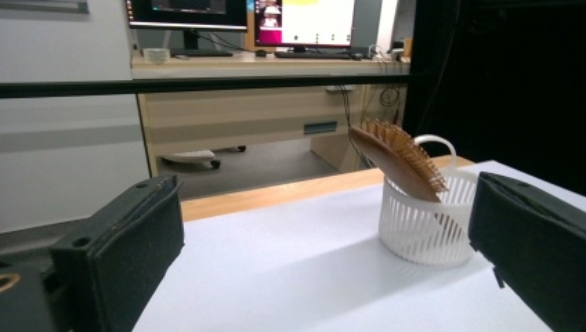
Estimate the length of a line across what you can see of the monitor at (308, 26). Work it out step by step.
True span ≈ 61.0 cm
Edge pixels: (254, 26), (353, 26)
Span in the image = 353 − 254 = 99 px
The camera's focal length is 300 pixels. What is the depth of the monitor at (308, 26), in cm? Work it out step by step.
Depth = focal length × true span ÷ span in the image = 300 × 61.0 ÷ 99 = 184.8 cm
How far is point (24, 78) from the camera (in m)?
1.088
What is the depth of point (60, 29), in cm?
107.5
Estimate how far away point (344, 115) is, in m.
1.731
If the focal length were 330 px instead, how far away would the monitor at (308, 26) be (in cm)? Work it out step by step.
Depth = focal length × true span ÷ span in the image = 330 × 61.0 ÷ 99 = 203.3 cm
